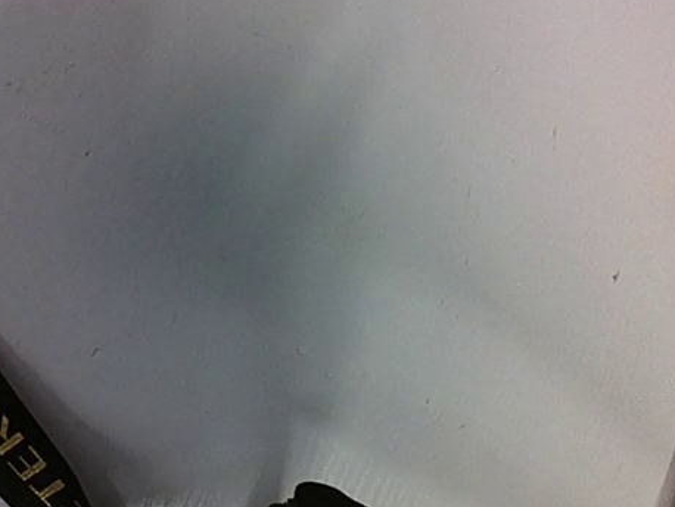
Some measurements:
### The surface at x=345, y=127: more than 200 millimetres from the lens or not? Answer in JSON.
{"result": false}

### Which is farther out, the surface at x=625, y=227 or the surface at x=83, y=310? Answer in JSON.
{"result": "surface at x=625, y=227"}

### How far away from the viewer does the surface at x=140, y=92 sit (mm)? Answer in JSON.
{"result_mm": 111}

### What's the depth of the surface at x=494, y=358 in this frame (mm)? Answer in JSON.
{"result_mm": 153}

### Distance of the surface at x=240, y=232 from the lens (mm)? Answer in JSON.
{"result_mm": 121}

### Depth reading at the surface at x=248, y=428 (mm)? Answer in JSON.
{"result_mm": 122}

### How far is the surface at x=494, y=358 to the surface at x=625, y=227 (mm)? Answer in JSON.
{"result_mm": 86}

### Estimate the distance that separates the surface at x=248, y=428 and the surface at x=240, y=232. [mm] Answer in JSON.
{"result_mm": 50}

